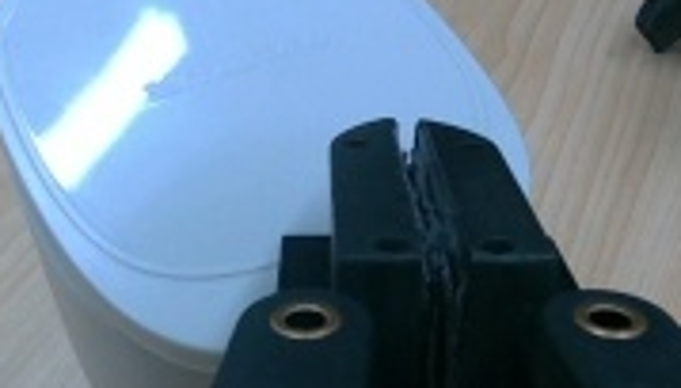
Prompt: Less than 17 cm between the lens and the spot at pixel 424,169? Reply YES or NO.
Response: YES

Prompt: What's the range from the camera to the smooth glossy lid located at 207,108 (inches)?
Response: 5.8 in

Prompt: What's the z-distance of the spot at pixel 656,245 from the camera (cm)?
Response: 26.6 cm

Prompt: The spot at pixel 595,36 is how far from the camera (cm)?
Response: 35.2 cm

